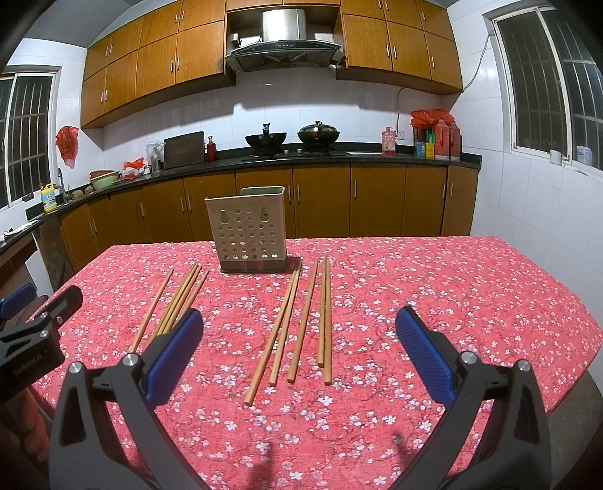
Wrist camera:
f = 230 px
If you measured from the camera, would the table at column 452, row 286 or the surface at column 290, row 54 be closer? the table at column 452, row 286
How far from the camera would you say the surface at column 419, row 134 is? 1.75 m
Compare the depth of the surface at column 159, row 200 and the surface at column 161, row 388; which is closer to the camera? the surface at column 161, row 388
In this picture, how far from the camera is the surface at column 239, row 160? 1.53 m
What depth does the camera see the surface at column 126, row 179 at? 1.63 m
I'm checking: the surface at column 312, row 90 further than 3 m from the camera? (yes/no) no
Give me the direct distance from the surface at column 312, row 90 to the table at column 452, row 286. 1.97 m
